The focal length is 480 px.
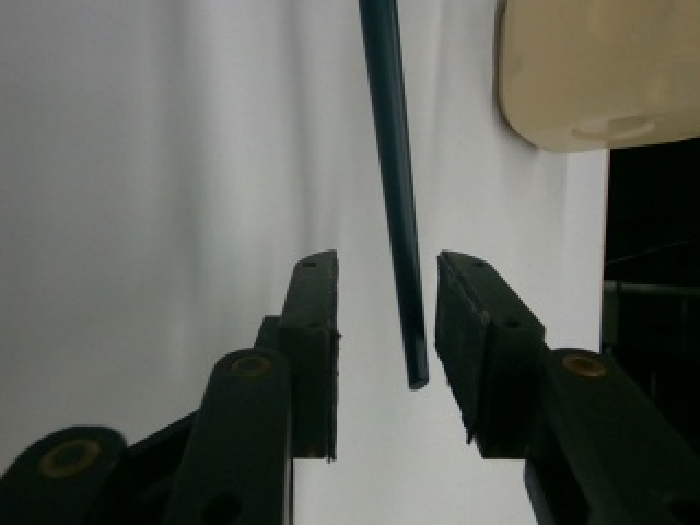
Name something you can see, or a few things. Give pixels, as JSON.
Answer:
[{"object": "rod", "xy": [399, 206]}]

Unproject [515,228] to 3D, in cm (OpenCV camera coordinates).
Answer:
(9.5, -2.0, 27.5)

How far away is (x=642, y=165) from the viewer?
1.58 metres

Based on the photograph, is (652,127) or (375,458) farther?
(652,127)

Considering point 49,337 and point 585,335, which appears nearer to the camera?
point 49,337

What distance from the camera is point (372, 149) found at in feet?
0.57

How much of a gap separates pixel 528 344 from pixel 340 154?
0.345 feet

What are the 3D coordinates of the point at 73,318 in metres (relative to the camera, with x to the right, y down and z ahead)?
(-0.059, 0.012, 0.100)

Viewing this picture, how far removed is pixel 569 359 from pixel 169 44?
11.1 cm

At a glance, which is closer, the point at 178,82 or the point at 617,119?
the point at 178,82

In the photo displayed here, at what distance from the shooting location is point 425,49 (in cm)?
20.1

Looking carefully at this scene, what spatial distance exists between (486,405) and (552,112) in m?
0.20

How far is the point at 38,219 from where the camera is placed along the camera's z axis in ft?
0.31

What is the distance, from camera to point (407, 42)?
7.50 inches

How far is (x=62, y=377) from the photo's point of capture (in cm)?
9.9

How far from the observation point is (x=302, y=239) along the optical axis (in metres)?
0.15

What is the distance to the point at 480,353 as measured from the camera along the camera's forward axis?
0.255 feet

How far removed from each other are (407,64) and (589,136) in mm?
117
